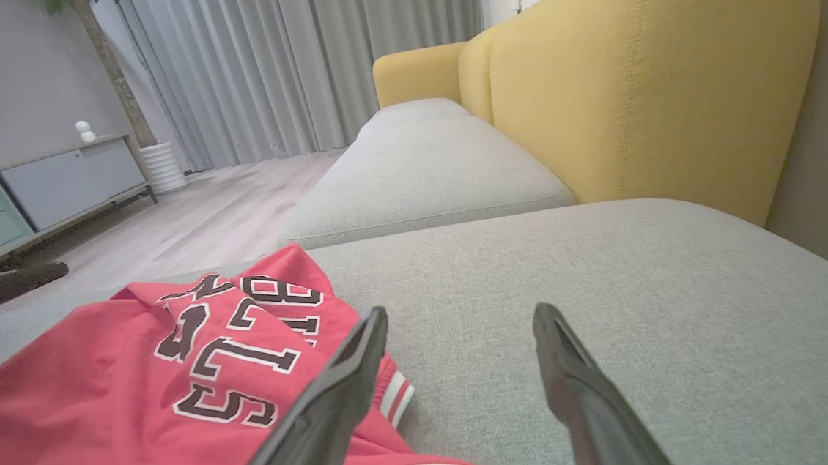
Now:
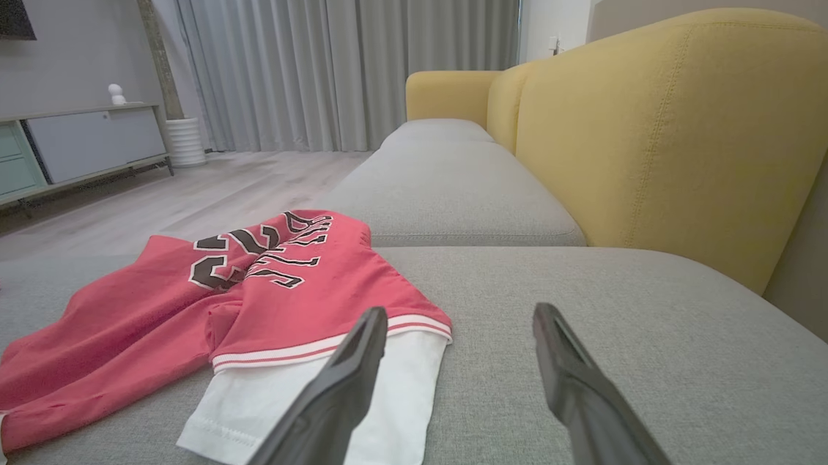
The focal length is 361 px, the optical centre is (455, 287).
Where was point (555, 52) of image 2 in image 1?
[519, 11]
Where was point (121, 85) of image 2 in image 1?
[87, 120]
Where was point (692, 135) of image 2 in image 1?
[668, 71]
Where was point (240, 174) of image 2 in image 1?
[223, 191]
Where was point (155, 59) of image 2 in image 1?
[117, 88]
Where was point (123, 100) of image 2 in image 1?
[92, 136]
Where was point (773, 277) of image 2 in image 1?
[773, 206]
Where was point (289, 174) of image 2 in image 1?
[271, 183]
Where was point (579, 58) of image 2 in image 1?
[543, 11]
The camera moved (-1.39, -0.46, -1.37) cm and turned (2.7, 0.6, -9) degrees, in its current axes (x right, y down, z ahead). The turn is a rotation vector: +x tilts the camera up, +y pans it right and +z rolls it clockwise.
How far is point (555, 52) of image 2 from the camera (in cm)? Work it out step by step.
Same point in image 1: (519, 11)
Lens distortion: small
Without the rotation = (519, 11) rotated by (-2.7, -0.6, 9) degrees = (553, 50)
Parallax in x = 553 − 555 = -2 px, too small to triangulate
Depth by eye ≈ 202.2 cm
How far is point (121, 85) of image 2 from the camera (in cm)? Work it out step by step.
Same point in image 1: (87, 120)
Lens distortion: too large to triangulate
Depth by eye ≈ 242.3 cm
